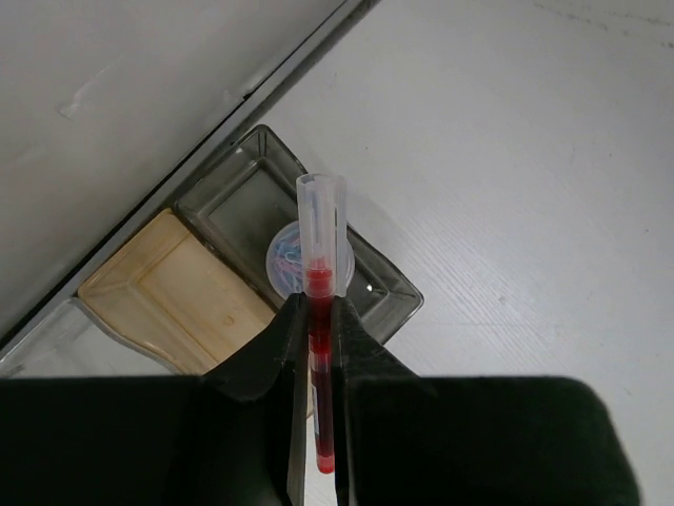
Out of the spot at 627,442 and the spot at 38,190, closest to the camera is the spot at 38,190.
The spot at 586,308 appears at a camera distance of 36 centimeters.
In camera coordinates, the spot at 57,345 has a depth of 31 centimeters.
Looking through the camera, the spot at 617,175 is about 36 centimeters away.
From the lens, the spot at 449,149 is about 34 centimeters away.
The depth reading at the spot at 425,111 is 34 centimeters.
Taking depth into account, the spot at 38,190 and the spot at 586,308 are 42 centimeters apart.
